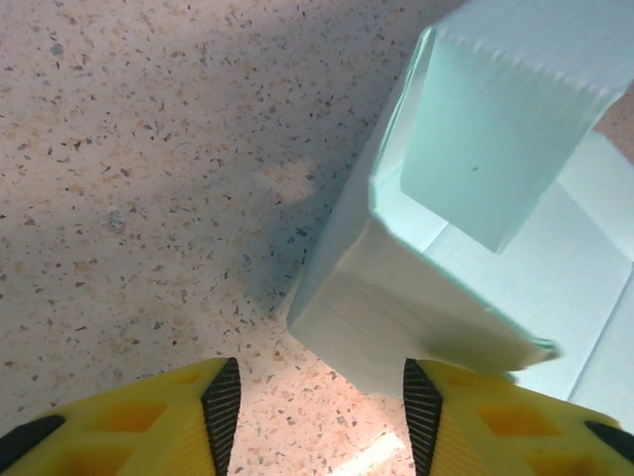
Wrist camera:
For the fingertips to be even with the paper box seen at x=489, y=153, the arm must advance 2.1 cm.
The sideways correction needed to align the end effector with the paper box seen at x=489, y=153 is 3.8 cm to the right.
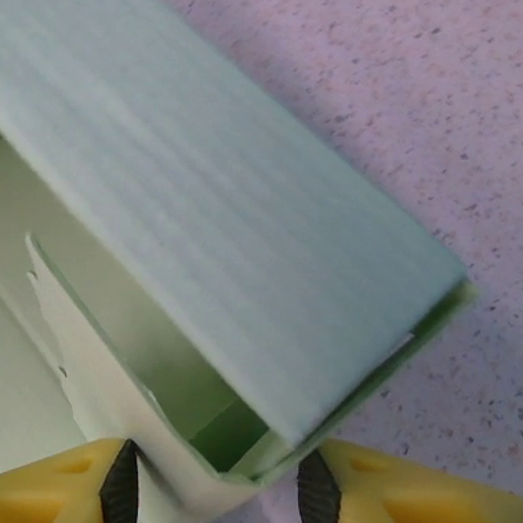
The sideways correction needed to align the end effector with the box seen at x=160, y=243 is 0.8 cm to the left.
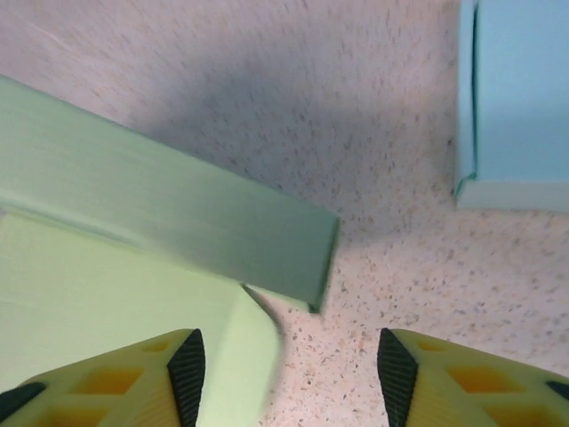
The sideways correction needed to align the end effector with the light-blue box seen at x=512, y=98 is 10.7 cm to the right.
